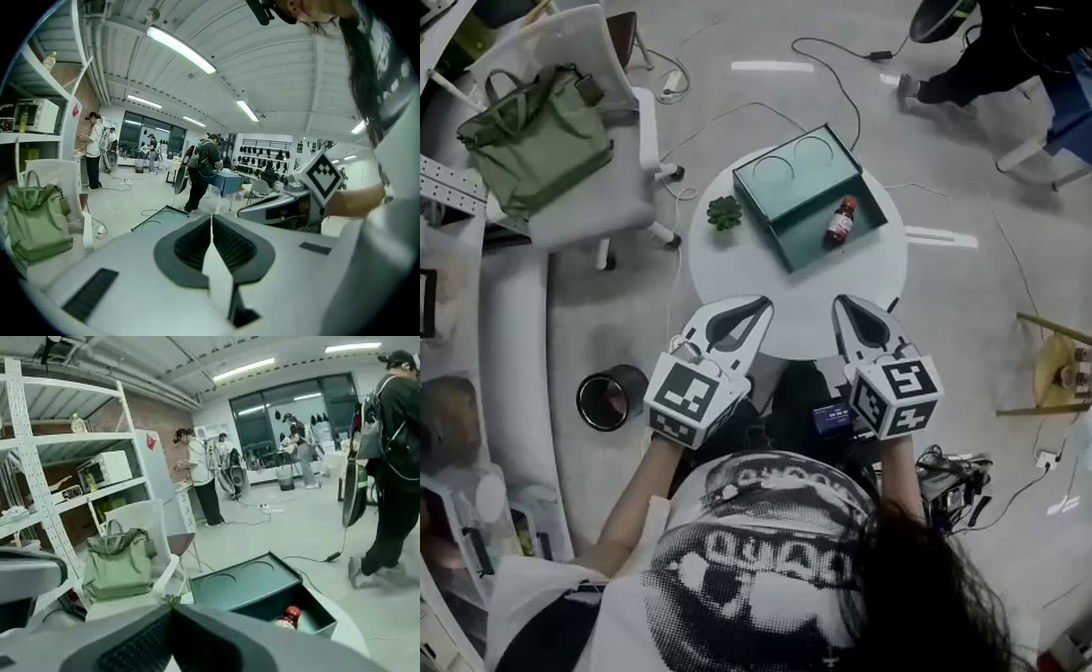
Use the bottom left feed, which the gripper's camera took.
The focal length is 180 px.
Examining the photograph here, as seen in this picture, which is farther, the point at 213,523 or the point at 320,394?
the point at 320,394

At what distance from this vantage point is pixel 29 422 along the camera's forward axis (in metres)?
0.635

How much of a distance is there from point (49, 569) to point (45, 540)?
1576 millimetres

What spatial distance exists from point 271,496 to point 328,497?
40.96 inches

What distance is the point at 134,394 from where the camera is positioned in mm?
2563

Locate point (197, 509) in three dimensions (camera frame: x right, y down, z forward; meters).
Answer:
(-0.204, 0.088, 2.978)

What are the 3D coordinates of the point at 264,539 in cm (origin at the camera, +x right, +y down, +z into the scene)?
(63.1, 39.7, 206.9)

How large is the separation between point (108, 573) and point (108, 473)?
0.757 m

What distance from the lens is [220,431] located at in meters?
4.349

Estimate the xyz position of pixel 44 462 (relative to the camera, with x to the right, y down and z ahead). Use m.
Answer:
(-1.389, -0.384, 1.126)

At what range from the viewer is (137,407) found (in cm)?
260.3

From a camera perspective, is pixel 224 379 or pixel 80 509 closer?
pixel 80 509

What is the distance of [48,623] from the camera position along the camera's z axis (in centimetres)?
85.9

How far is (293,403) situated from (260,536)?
3.750 metres

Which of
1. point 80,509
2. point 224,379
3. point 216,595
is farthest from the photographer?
point 224,379

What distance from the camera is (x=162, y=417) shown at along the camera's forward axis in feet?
10.882

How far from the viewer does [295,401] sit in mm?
4074

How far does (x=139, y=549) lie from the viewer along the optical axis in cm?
93.4

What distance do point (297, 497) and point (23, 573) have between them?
3.475m

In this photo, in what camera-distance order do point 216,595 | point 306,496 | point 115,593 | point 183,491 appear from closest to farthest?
point 216,595, point 115,593, point 183,491, point 306,496

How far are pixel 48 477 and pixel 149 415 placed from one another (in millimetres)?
2218

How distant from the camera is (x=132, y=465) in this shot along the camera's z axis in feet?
5.289

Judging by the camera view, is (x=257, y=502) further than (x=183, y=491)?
Yes
